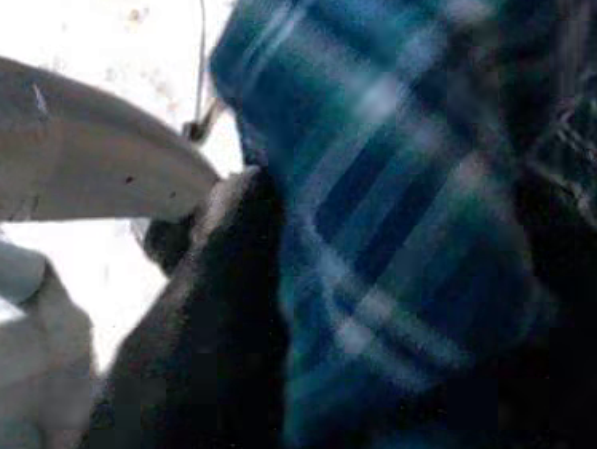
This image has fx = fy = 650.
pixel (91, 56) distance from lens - 1096 mm
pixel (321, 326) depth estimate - 62 mm
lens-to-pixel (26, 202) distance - 386 mm
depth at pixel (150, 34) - 1073 mm
